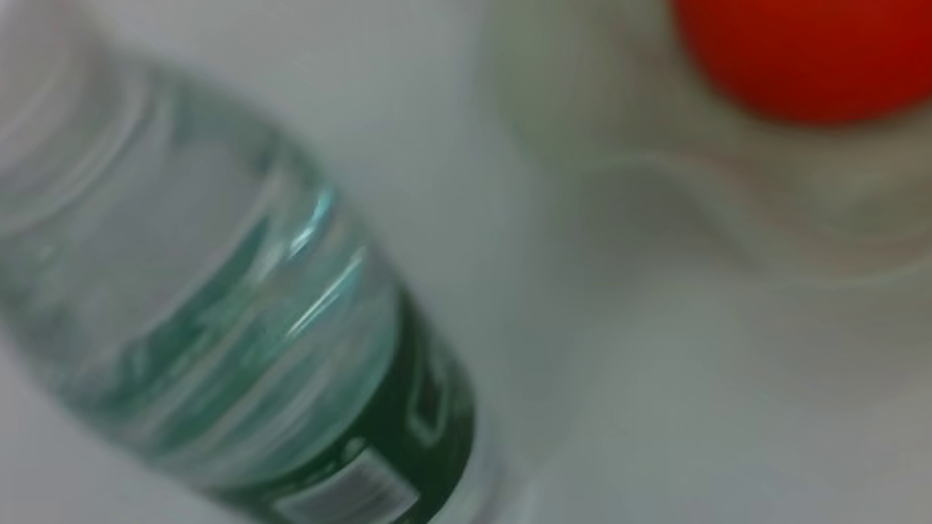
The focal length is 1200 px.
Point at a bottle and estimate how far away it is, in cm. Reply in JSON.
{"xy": [163, 253], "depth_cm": 17.6}
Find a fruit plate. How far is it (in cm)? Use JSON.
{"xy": [601, 88], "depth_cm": 28.1}
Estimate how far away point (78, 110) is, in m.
0.155
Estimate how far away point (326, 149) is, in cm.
34.8
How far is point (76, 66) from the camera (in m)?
0.151
